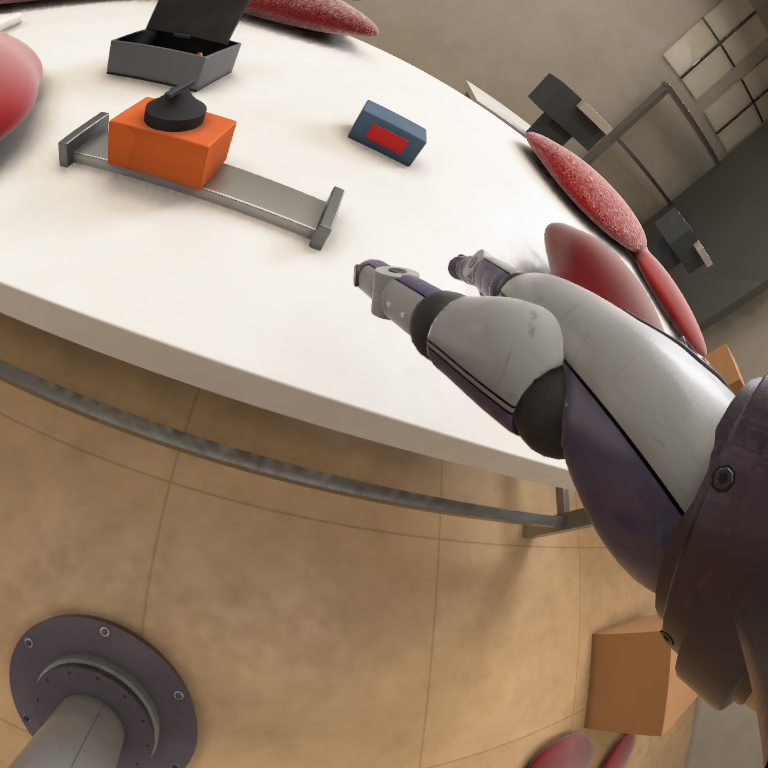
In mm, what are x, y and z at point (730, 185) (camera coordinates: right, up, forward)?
(3903, 2236, 2356)

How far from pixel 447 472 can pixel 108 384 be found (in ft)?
3.97

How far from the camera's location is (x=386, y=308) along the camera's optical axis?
138 mm

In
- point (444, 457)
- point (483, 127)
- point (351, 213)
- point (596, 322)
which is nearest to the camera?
point (596, 322)

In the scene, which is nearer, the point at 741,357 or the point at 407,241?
the point at 407,241

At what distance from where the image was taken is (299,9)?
534mm

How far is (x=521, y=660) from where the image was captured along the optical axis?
3.680 feet

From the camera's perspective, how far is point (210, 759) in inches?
21.22

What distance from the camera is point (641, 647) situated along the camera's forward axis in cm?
108.0

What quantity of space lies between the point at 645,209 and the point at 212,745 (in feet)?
19.37

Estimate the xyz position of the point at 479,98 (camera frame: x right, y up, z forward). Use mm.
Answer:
(598, 1789, 1759)

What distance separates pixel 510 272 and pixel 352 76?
0.77 meters

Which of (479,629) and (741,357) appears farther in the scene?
(741,357)

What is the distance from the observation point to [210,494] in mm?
920

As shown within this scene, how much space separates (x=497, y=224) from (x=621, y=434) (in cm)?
54.8

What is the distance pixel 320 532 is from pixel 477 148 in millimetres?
1106

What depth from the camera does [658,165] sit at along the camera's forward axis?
2993 millimetres

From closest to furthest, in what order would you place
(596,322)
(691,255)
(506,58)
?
(596,322)
(691,255)
(506,58)

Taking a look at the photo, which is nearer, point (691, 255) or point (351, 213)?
point (351, 213)

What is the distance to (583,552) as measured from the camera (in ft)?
5.07

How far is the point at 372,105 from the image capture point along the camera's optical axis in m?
0.41

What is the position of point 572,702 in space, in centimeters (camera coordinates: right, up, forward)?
(90.3, -152.5, 111.6)

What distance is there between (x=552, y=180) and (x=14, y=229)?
1.23 m
